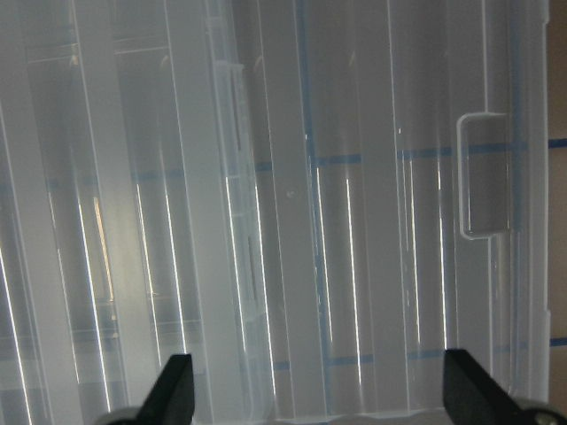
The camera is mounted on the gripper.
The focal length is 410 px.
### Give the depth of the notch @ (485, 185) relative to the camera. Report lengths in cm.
46.8 cm

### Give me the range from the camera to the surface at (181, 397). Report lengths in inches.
5.2 in

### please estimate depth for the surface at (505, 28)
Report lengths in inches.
17.5 in

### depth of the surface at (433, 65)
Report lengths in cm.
45.0 cm

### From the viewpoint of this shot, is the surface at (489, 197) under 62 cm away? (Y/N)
Y

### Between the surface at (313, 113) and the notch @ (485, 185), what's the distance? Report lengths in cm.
21.3 cm

